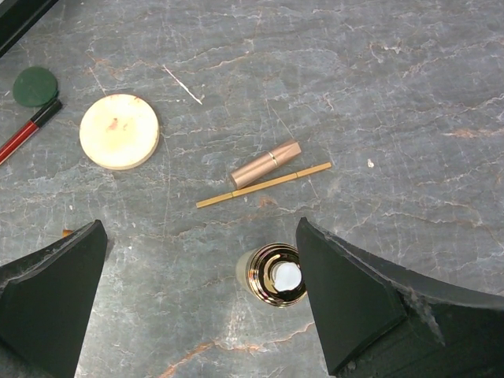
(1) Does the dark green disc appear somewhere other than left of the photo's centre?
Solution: no
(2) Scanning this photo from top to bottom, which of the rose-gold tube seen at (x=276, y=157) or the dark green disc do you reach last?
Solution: the rose-gold tube
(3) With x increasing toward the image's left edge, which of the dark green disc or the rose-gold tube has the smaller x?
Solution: the rose-gold tube
